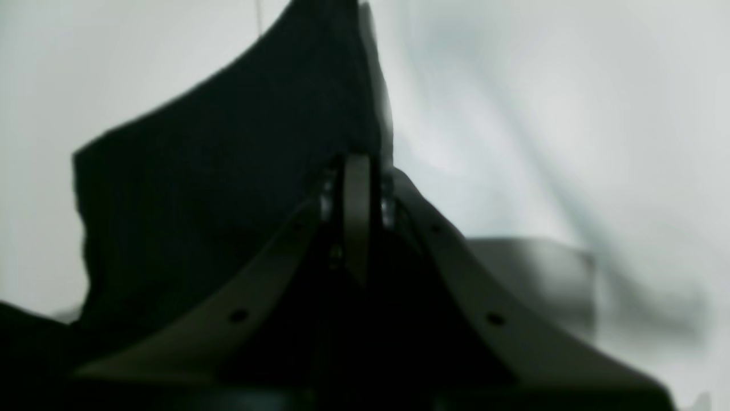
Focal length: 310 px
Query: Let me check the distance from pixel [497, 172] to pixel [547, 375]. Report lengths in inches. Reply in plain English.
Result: About 4.5 inches apart.
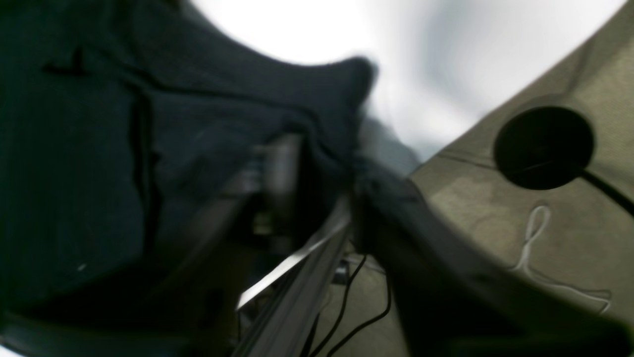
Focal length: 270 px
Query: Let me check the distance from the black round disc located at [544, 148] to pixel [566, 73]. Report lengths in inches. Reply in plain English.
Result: About 6.9 inches apart.
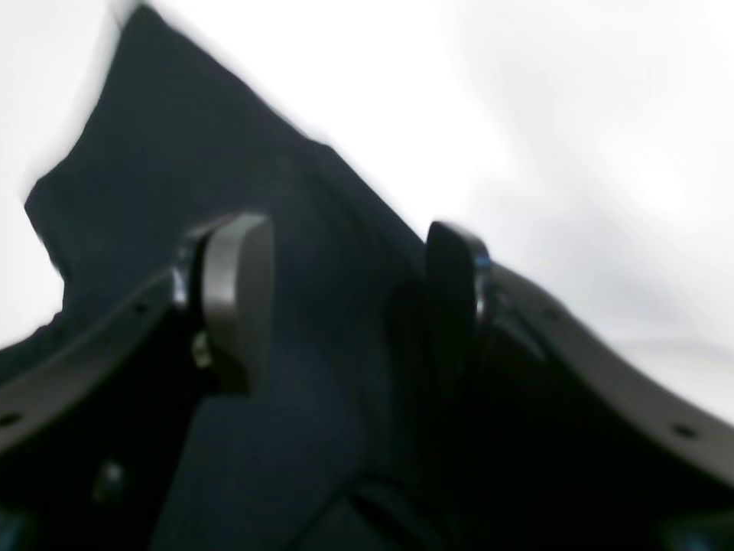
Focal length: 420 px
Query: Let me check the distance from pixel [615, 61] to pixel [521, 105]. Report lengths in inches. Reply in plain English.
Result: About 1.6 inches apart.
